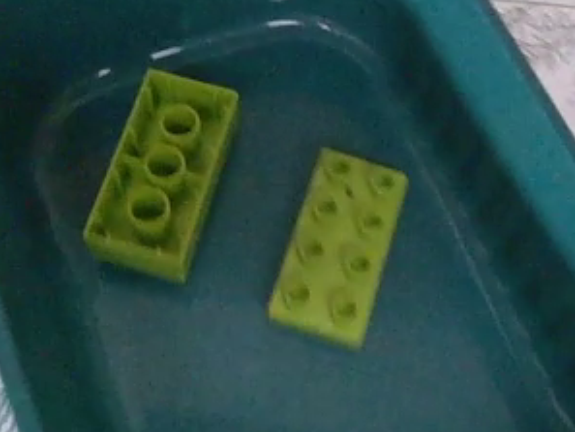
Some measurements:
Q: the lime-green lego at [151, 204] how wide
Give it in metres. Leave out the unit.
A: 0.034
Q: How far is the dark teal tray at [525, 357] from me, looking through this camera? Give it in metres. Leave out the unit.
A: 0.255
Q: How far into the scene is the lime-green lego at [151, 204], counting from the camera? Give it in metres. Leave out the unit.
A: 0.244
